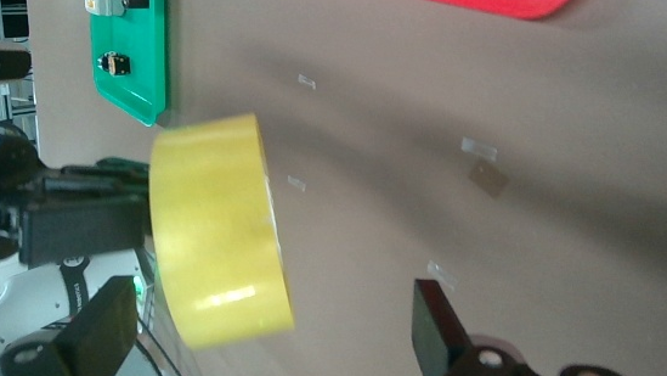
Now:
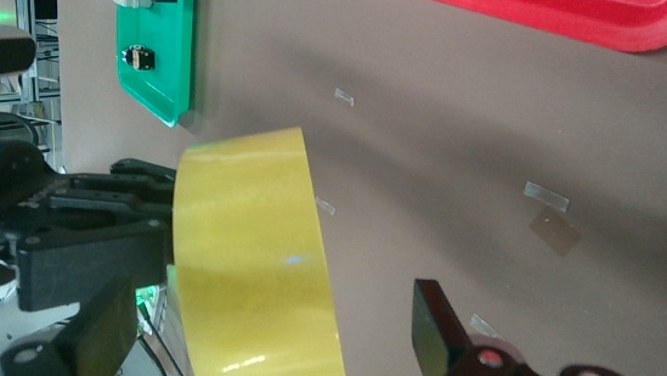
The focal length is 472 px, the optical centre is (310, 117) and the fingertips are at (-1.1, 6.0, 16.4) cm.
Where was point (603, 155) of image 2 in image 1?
[519, 108]
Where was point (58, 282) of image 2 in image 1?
[54, 242]
